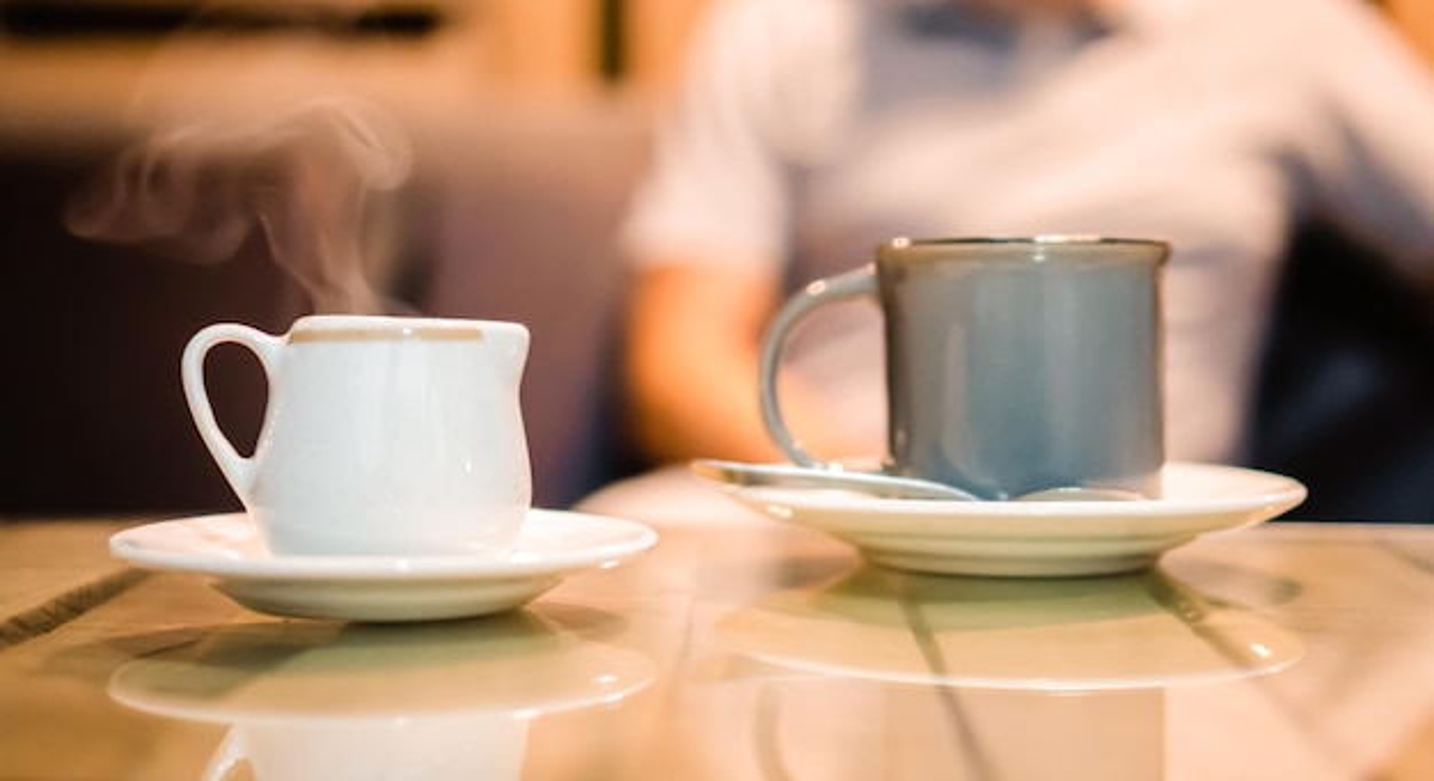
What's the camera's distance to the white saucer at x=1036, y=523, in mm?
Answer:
621 millimetres.
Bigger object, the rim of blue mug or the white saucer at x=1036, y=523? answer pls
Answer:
The white saucer.
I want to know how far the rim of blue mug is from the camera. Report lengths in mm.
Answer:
670 millimetres.
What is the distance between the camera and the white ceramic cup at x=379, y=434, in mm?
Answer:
589 millimetres.
